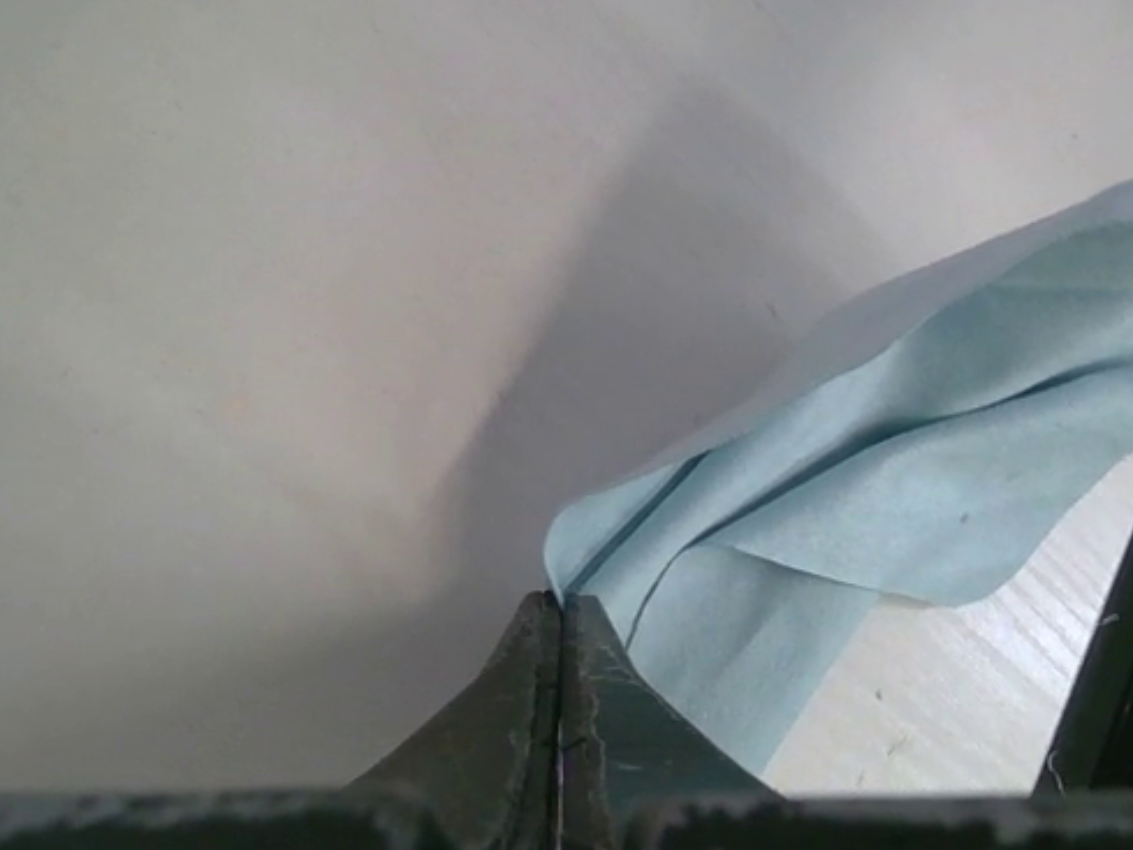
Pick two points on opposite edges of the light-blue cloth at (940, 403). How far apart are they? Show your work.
True span ≈ 5.9 cm
Opposite edges: (859, 298), (1041, 535)
Apparent span = √((1041 − 859)² + (535 − 298)²) = 299 px
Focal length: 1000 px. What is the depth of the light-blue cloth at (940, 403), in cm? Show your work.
Distance = focal length × true span ÷ apparent span = 1000 × 5.9 ÷ 299 = 19.7 cm
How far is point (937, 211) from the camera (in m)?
0.208
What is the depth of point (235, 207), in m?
0.144
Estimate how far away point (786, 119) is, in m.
0.193
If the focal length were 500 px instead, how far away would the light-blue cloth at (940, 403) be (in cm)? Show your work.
Distance = focal length × true span ÷ apparent span = 500 × 5.9 ÷ 299 = 9.9 cm
